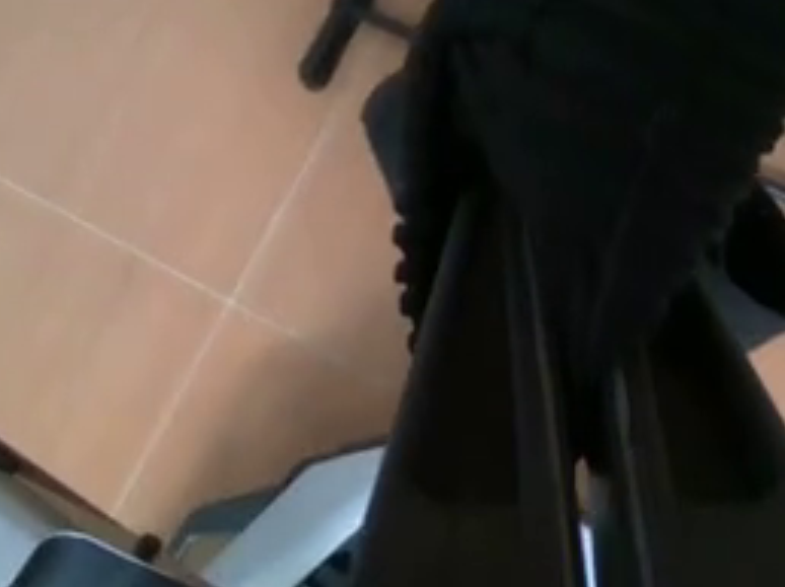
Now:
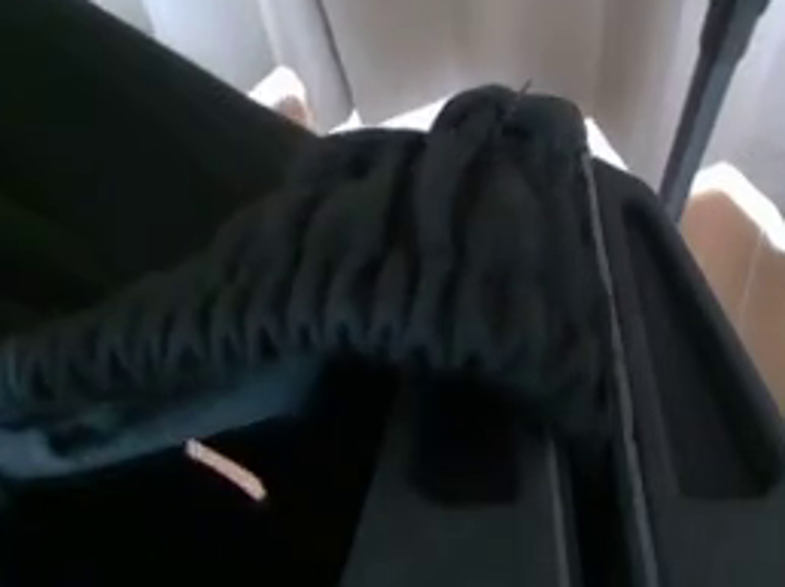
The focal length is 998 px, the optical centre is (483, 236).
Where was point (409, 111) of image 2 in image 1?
out of view
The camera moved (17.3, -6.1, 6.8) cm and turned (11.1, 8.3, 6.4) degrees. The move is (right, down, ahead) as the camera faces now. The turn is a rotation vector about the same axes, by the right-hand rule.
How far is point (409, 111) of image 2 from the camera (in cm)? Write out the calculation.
In image 1: out of view, so can't triangulate
Depth ≈ 134.3 cm
